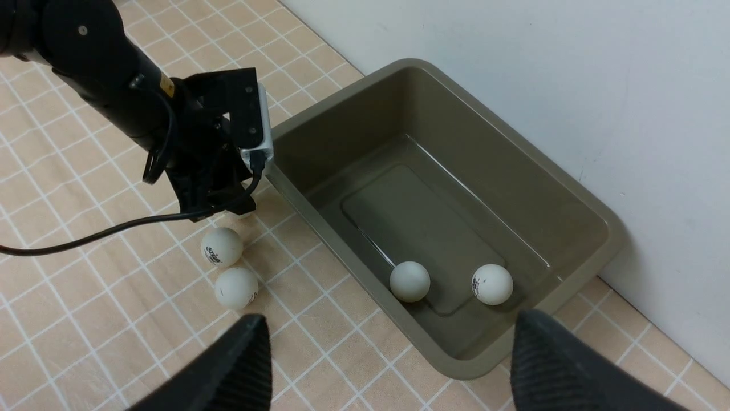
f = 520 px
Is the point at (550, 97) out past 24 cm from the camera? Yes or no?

yes

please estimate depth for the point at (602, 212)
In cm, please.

48.1 cm

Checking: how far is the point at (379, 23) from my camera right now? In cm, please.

61.3 cm

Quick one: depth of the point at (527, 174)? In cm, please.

52.2 cm

